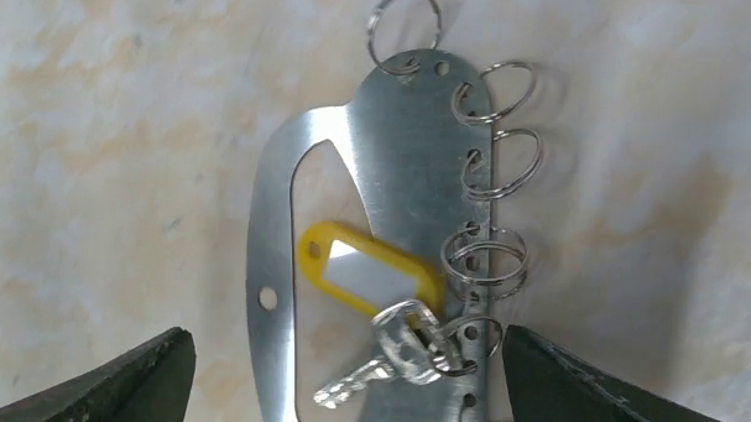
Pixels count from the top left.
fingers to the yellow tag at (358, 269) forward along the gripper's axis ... 2.7 cm.
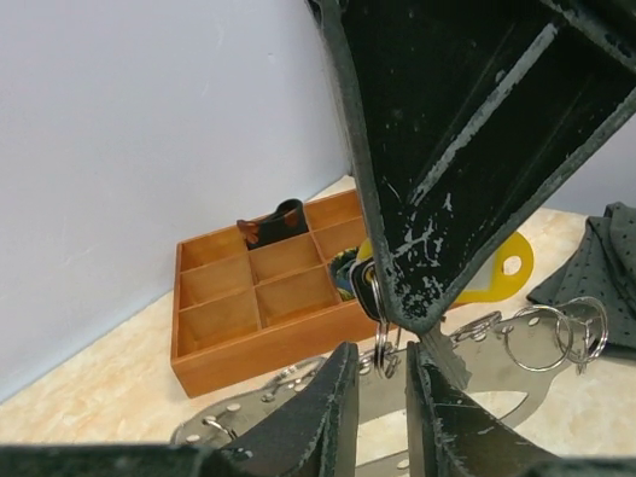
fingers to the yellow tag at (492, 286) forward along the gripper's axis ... 1.1 cm.
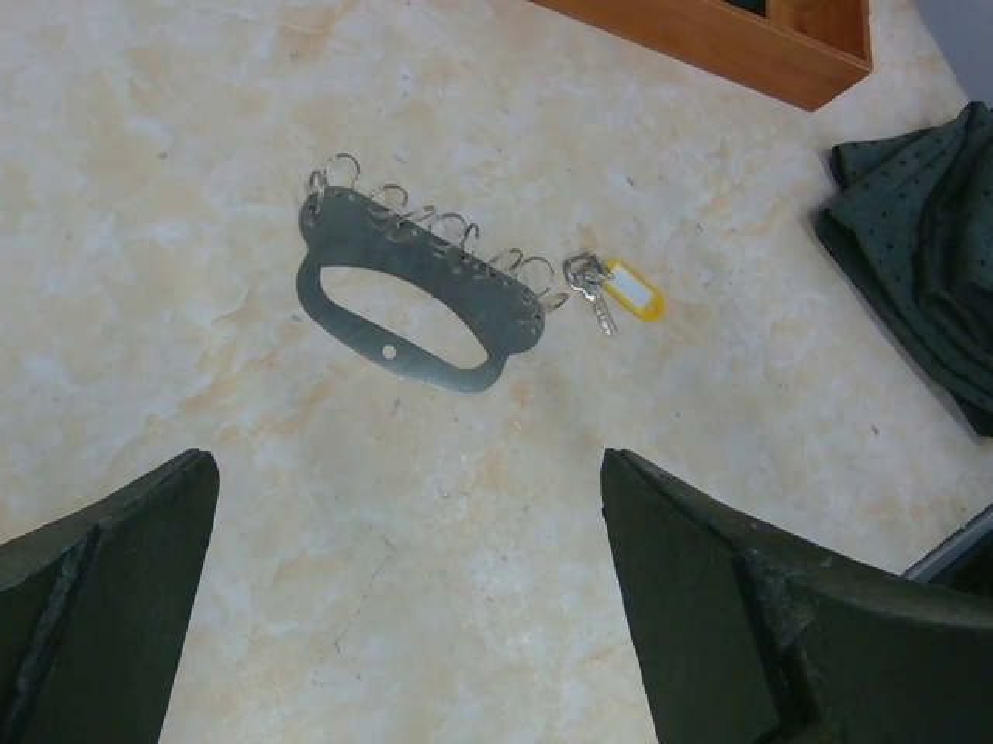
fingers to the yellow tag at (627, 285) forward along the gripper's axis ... 22.7 cm.
